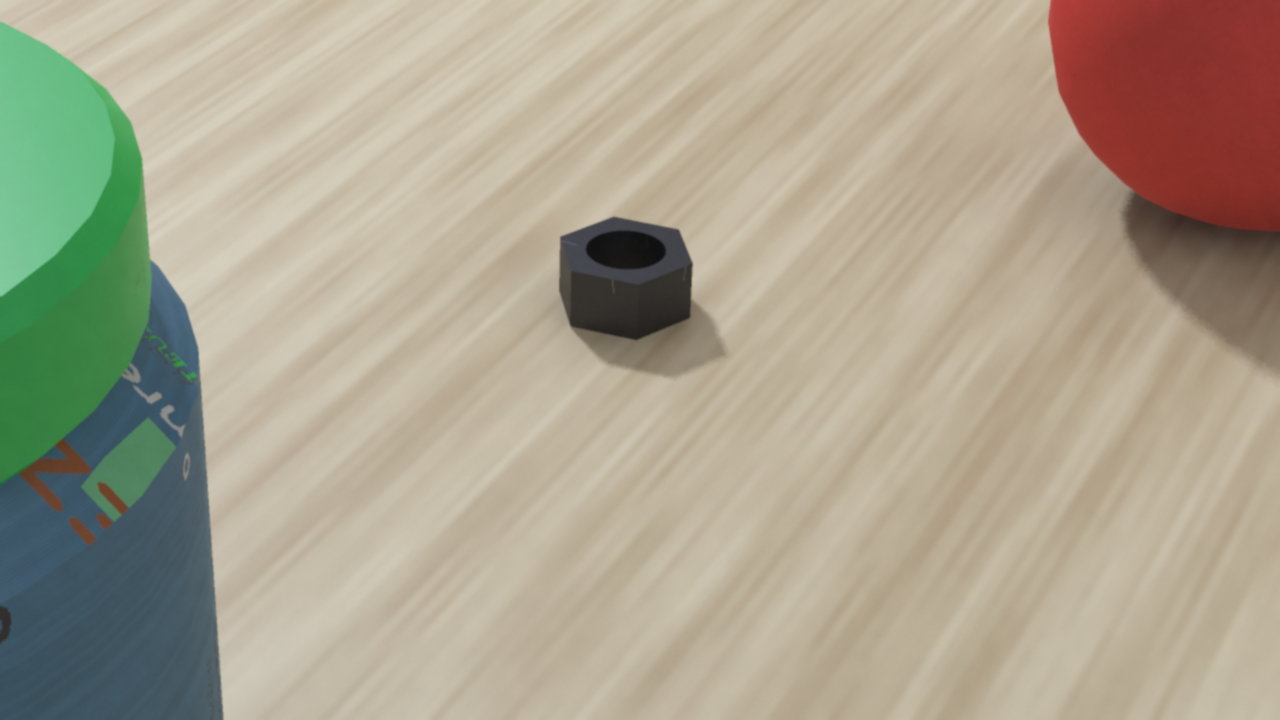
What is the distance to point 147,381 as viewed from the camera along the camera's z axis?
0.667ft

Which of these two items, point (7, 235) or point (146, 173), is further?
point (146, 173)

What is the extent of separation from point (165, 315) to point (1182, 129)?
0.231 meters

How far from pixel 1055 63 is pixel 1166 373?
2.48 inches

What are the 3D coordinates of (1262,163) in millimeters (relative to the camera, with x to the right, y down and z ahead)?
(98, -31, 402)

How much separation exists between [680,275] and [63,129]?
7.91 inches

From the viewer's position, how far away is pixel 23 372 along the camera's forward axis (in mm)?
182

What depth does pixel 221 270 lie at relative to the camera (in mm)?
412

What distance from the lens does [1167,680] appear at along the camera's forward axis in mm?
329

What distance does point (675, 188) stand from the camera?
44.1 cm

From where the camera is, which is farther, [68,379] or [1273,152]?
[1273,152]

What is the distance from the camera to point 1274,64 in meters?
0.393

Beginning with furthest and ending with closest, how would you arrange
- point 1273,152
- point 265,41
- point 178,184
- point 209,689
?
point 265,41 → point 178,184 → point 1273,152 → point 209,689

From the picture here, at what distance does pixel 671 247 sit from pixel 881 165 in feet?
0.211

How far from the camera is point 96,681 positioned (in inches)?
7.69

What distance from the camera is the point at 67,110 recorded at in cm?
20.6

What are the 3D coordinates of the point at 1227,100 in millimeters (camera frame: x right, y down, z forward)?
(92, -40, 398)

